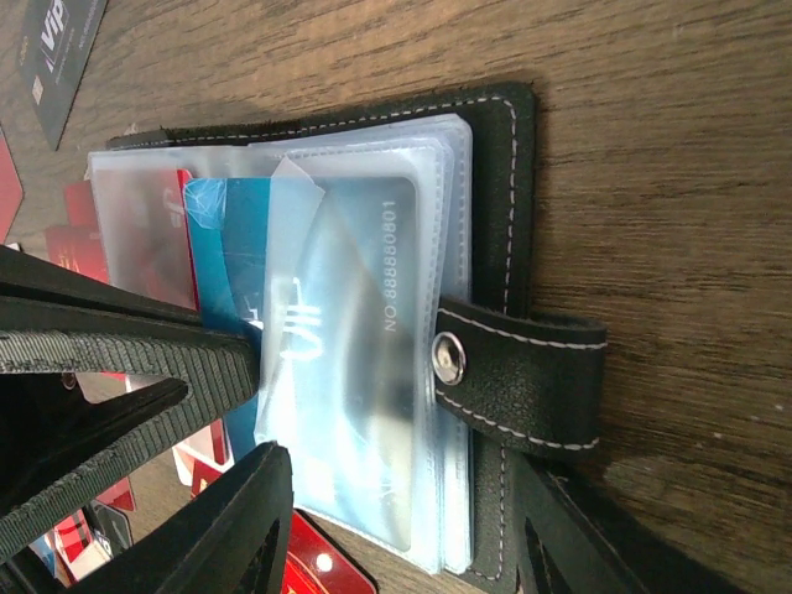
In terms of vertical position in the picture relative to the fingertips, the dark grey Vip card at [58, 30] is further up.
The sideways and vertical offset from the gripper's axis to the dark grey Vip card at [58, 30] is 13.9 cm left and 8.7 cm up.
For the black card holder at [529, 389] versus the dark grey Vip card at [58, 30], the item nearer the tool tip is the black card holder.
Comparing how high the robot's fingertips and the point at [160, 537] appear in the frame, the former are higher.
